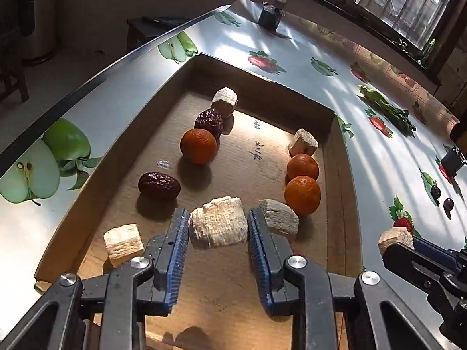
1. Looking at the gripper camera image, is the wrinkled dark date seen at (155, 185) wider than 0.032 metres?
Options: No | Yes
No
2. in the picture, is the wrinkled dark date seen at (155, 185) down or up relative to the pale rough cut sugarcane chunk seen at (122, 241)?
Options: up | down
up
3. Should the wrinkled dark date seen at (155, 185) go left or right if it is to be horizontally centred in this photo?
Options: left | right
right
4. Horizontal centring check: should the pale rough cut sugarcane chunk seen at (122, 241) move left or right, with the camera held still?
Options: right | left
right
